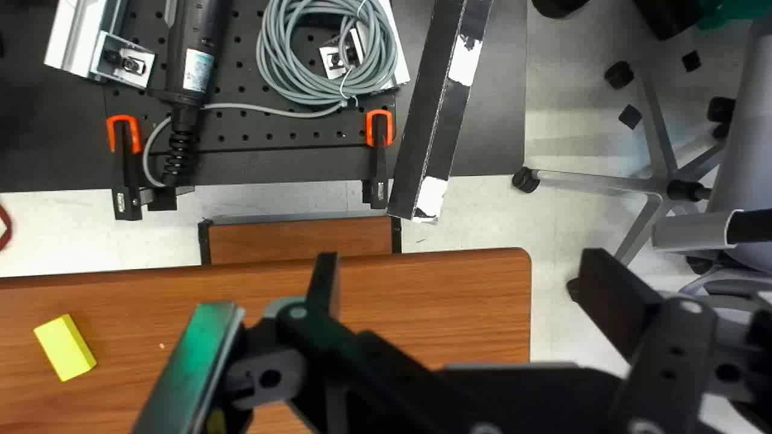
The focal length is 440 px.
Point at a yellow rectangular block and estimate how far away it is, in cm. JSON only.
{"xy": [65, 348], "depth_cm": 43.4}
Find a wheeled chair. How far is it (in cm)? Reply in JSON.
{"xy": [661, 181], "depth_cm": 122.4}
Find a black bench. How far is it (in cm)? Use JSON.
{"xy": [271, 166], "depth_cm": 49.4}
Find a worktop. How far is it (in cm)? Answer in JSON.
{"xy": [434, 301], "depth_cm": 49.7}
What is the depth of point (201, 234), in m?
1.214
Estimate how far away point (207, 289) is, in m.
0.461
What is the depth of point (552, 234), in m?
1.395
